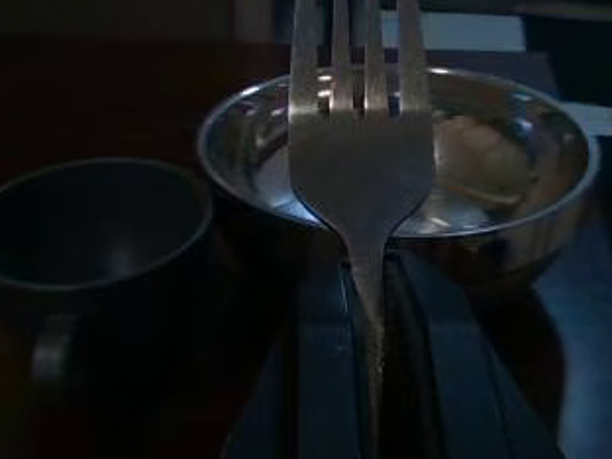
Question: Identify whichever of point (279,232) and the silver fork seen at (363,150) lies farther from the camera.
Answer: Point (279,232) is the farther one.

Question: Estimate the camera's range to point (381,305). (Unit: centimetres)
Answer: Estimated at 10.8 cm.

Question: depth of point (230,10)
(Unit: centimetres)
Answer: Roughly 105.4 cm.

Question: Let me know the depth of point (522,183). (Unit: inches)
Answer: Depth: 14.6 in.

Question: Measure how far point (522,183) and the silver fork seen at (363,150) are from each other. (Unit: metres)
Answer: 0.263 m or so.

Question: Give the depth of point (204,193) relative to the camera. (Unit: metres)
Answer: About 0.322 m.

